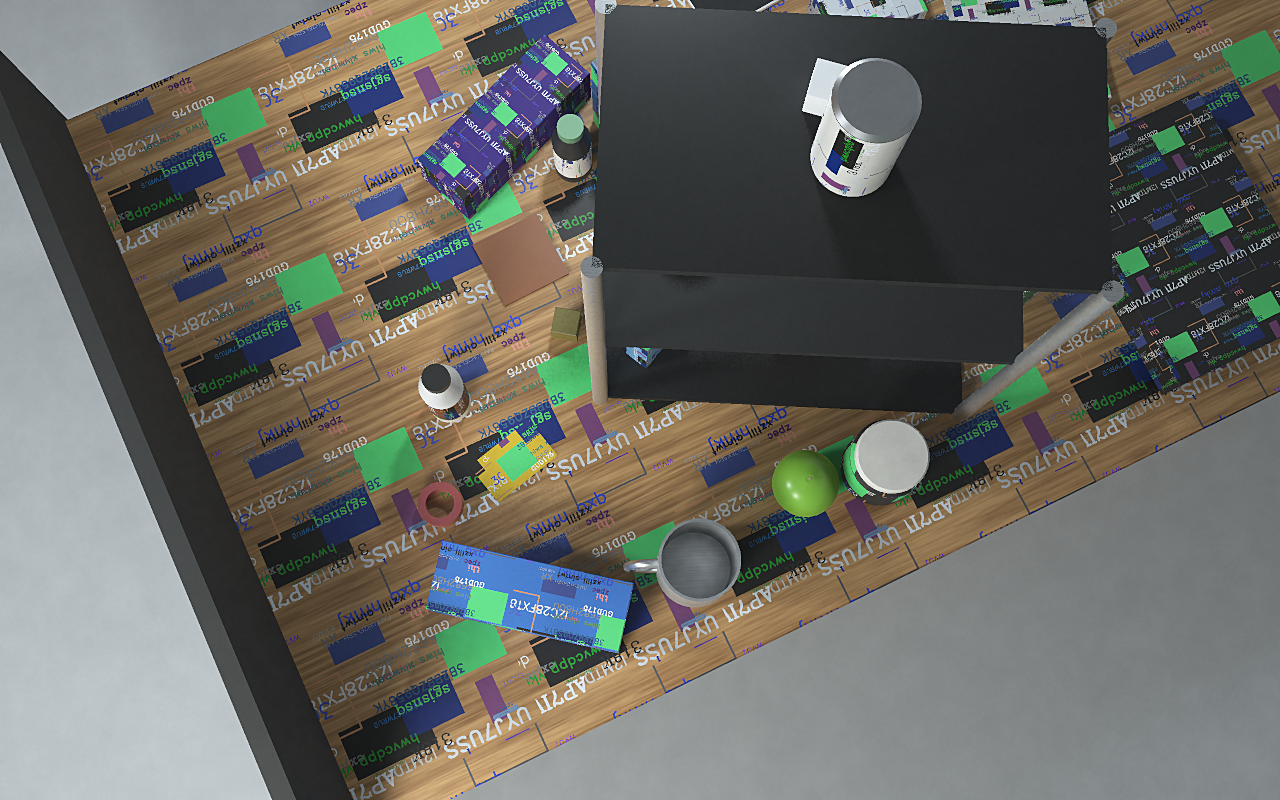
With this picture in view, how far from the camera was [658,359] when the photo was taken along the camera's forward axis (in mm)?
1611

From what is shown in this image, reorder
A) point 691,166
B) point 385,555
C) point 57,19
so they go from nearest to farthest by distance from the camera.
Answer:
point 691,166, point 385,555, point 57,19

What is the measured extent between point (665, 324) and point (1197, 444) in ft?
4.12

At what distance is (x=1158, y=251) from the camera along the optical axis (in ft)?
5.25

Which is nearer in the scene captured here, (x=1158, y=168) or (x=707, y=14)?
(x=707, y=14)

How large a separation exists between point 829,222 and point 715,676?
46.93 inches

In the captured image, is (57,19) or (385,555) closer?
(385,555)

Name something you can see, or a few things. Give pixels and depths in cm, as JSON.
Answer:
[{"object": "bottle", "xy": [572, 149], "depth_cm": 157.5}, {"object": "box", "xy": [530, 596], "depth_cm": 149.4}]

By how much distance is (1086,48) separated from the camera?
1.15 metres

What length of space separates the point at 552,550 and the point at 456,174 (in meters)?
0.44

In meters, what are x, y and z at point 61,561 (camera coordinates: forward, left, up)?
(2.187, 0.906, -0.253)

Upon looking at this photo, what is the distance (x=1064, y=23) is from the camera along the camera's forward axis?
5.527 ft

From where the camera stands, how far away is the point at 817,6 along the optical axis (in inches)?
64.65

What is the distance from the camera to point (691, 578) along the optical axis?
1.57 meters

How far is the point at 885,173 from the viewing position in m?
1.09

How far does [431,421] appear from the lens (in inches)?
63.12

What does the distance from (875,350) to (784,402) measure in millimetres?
258

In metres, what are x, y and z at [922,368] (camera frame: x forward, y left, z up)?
(1.613, -0.326, 0.036)
